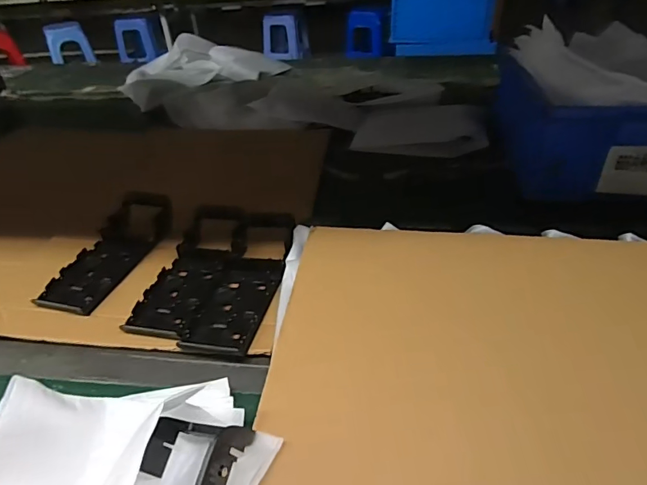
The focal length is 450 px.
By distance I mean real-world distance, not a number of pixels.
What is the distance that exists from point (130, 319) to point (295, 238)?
8.68 inches

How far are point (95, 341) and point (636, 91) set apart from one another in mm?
727

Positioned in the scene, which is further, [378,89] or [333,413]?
[378,89]

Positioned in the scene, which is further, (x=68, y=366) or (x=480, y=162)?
(x=480, y=162)

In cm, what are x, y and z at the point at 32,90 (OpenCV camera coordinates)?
(-83.4, -43.5, 128.1)

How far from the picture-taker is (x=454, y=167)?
2.465 feet

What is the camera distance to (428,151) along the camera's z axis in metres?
0.83

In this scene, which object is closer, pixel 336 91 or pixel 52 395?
pixel 52 395

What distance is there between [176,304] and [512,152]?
552 mm

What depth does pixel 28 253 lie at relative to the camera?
626 mm

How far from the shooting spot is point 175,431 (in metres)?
0.38

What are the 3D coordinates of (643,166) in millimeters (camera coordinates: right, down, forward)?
(447, -106, 623)

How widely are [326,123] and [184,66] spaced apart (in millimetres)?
466

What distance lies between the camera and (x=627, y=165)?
62.9cm

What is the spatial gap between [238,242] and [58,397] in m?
0.30

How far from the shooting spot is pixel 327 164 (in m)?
0.80

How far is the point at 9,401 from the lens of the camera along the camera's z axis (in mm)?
322

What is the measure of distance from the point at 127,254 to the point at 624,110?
69.3 centimetres

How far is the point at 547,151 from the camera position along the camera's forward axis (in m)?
0.62

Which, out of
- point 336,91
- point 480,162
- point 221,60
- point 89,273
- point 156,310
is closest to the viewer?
point 156,310

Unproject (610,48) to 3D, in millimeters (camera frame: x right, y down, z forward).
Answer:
(508, -344, 791)

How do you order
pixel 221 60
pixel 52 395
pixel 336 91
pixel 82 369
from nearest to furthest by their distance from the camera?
pixel 52 395 < pixel 82 369 < pixel 336 91 < pixel 221 60

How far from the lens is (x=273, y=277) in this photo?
563mm
